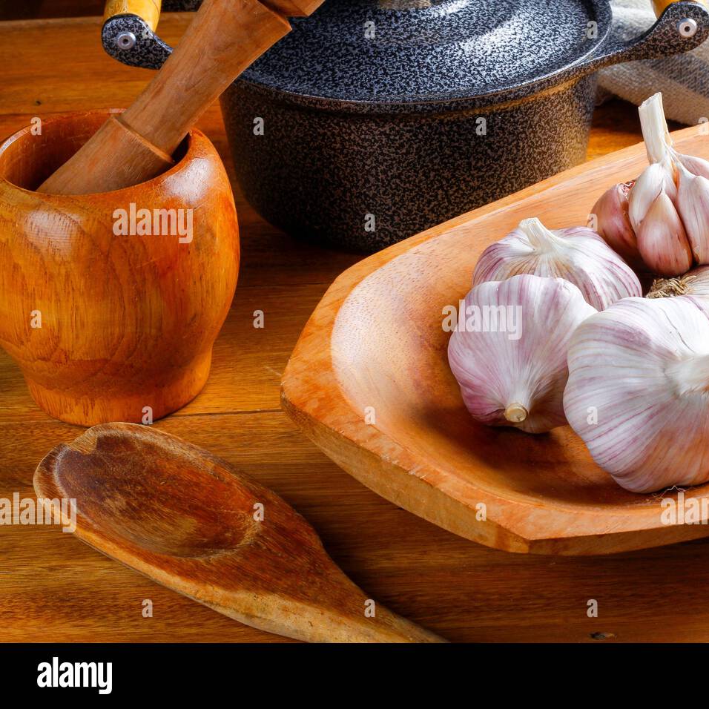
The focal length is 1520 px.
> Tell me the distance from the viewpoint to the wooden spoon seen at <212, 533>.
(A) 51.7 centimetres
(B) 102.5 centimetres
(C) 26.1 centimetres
(A) 51.7 centimetres
